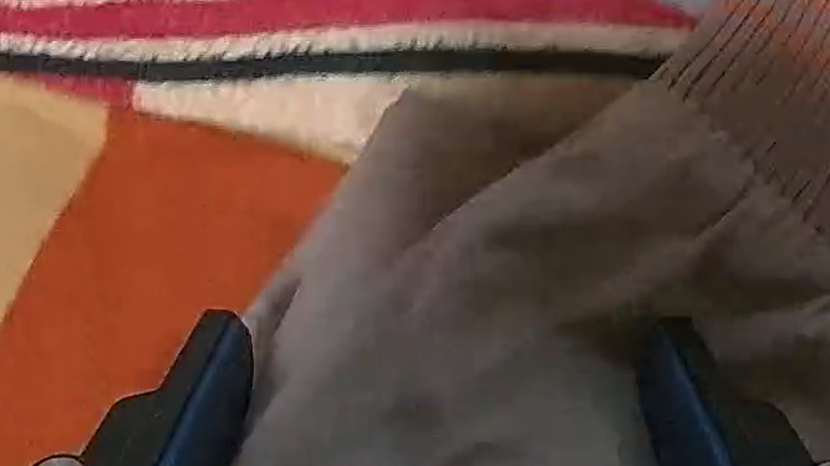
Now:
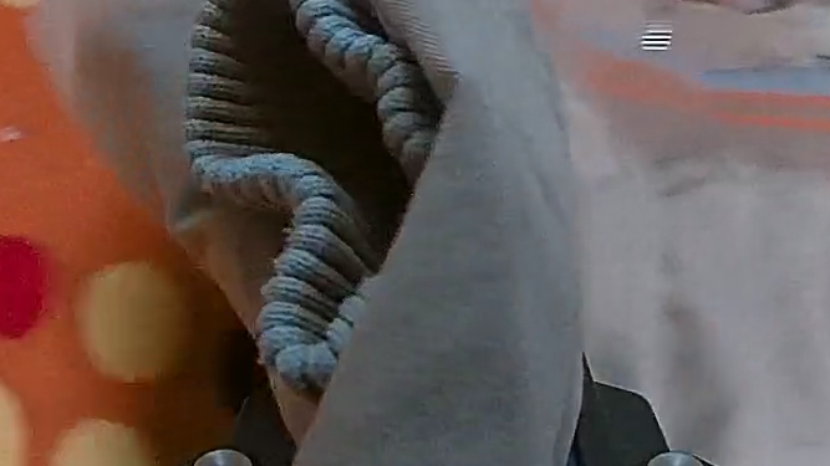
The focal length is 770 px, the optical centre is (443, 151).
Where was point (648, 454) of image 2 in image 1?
on the gripper
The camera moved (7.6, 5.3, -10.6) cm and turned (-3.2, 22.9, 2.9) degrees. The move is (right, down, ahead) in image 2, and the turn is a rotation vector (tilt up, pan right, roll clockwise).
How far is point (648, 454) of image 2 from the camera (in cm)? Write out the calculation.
Match in image 1: it moves with the camera, so can't triangulate
Depth ≈ 8.7 cm
